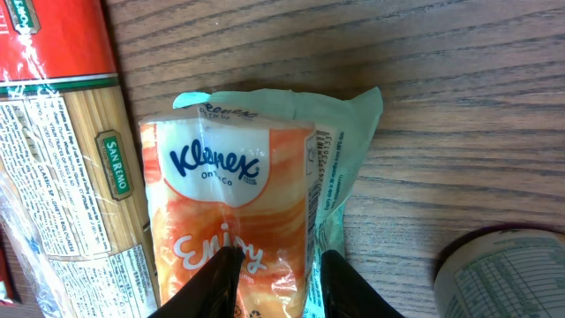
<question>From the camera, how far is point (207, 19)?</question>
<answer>It's roughly 0.118m from the lens.</answer>
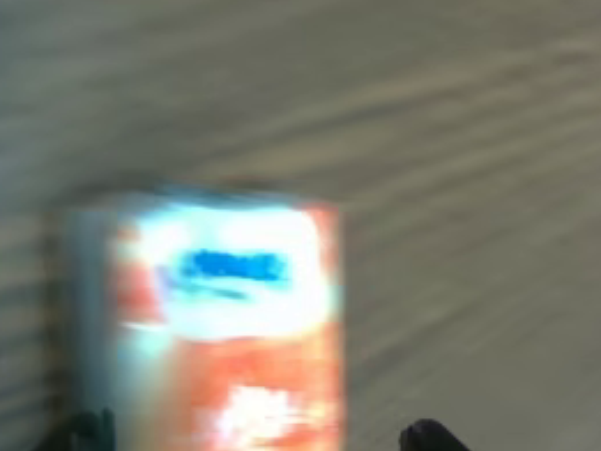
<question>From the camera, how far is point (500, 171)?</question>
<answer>It's roughly 0.234m from the lens.</answer>
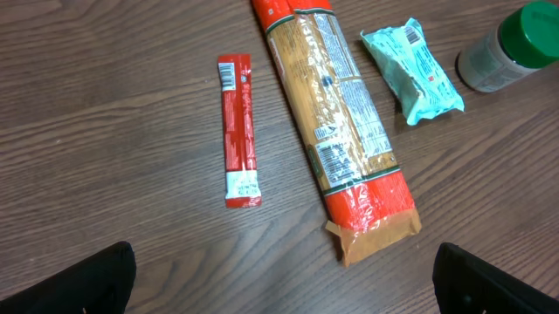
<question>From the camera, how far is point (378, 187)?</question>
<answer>It's roughly 0.268m from the lens.</answer>
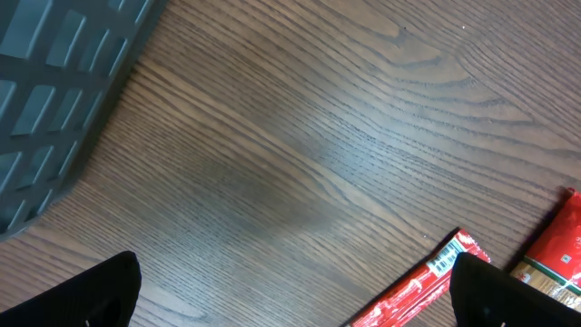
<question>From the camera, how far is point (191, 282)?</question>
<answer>It's roughly 0.250m from the lens.</answer>
